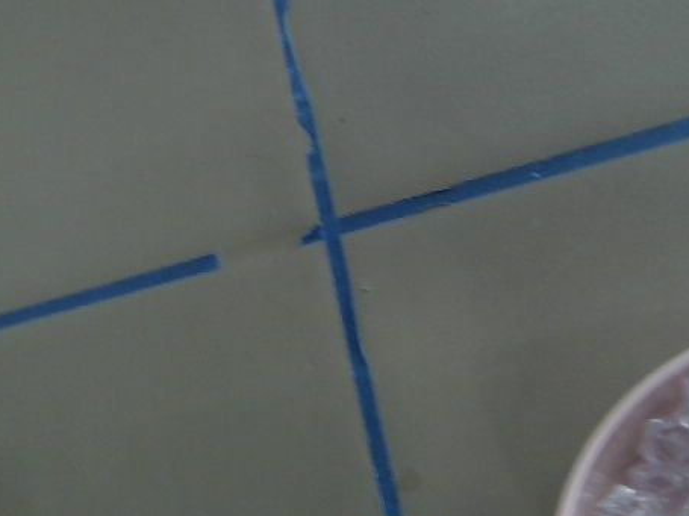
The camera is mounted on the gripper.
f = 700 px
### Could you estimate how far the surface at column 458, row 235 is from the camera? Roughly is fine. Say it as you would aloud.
Thirty-eight centimetres

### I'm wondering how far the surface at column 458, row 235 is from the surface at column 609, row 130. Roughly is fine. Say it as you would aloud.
Nine centimetres

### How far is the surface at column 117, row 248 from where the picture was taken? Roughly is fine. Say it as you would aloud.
Forty-five centimetres

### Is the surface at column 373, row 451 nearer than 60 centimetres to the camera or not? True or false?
True

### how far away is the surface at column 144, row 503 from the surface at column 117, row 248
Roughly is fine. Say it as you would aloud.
Sixteen centimetres

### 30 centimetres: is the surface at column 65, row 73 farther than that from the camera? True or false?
True

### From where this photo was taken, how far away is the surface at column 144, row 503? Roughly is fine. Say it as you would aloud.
Forty-three centimetres

